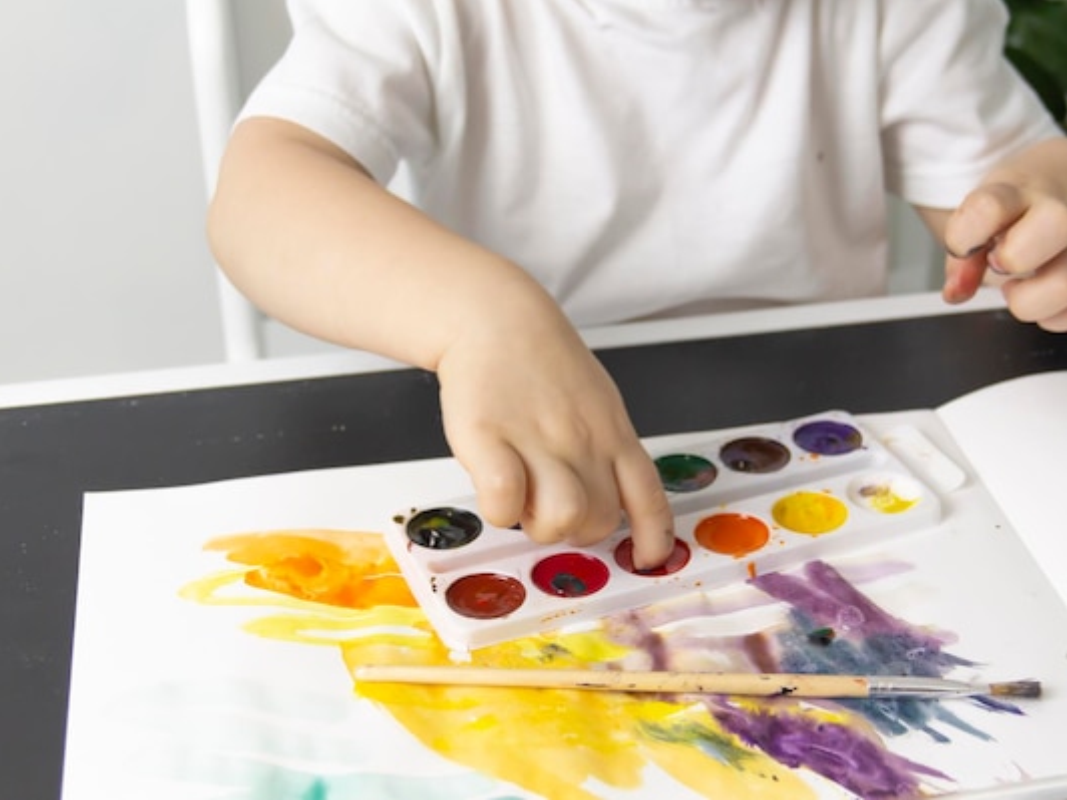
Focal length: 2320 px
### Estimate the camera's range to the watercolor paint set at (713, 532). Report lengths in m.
I'd say 0.623 meters.

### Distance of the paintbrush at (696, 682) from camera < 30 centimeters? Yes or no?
No

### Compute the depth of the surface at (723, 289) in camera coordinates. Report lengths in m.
I'd estimate 0.835 meters.

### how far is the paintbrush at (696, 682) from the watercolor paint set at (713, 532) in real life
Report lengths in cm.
They're about 6.5 centimeters apart.

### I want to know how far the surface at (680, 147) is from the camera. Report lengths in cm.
82.3 centimeters.

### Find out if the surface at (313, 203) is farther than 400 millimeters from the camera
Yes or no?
Yes

